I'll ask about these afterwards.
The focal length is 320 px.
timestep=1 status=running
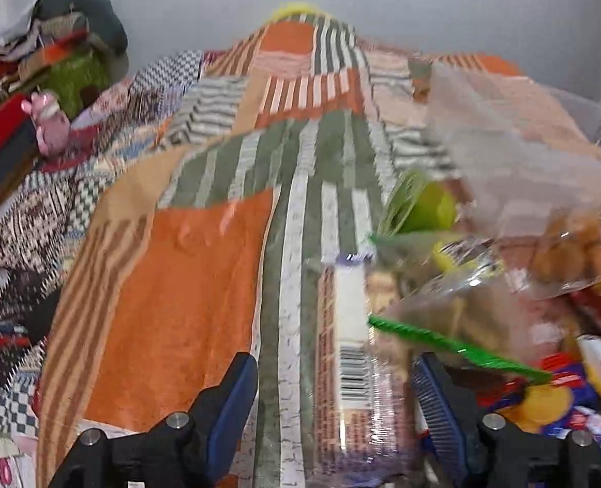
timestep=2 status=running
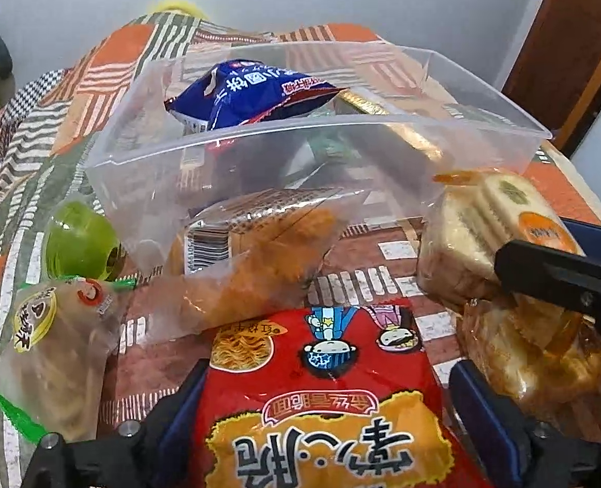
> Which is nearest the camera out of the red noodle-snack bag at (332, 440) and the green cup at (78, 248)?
The red noodle-snack bag
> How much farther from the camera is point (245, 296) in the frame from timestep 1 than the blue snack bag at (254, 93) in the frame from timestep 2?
1.1 inches
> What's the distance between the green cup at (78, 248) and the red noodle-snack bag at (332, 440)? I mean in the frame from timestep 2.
6.4 inches
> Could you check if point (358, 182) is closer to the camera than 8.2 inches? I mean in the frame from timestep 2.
Yes
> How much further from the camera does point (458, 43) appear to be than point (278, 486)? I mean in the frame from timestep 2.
57.8 inches
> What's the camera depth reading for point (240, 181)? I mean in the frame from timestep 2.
5.5 inches
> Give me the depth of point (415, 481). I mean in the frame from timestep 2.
2.3 inches
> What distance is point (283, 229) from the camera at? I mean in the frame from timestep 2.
4.3 inches
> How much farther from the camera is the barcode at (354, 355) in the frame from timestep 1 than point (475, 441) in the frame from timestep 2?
2.4 inches
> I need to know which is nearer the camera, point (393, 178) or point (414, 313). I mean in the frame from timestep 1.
Point (414, 313)
